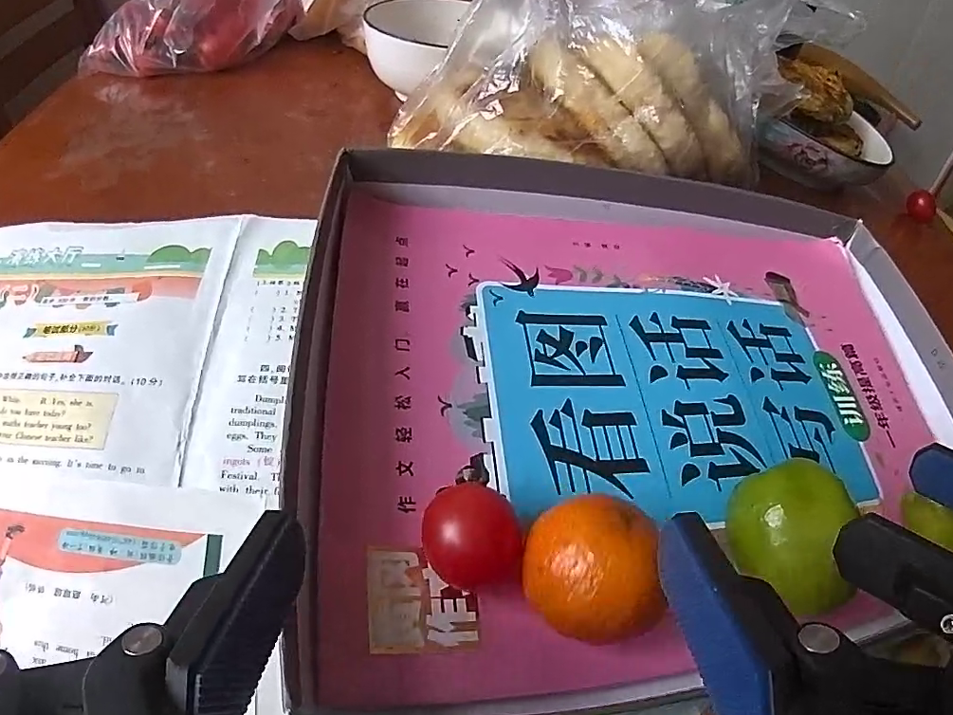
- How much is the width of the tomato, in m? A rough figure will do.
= 0.03
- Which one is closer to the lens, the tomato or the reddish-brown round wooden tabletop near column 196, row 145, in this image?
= tomato
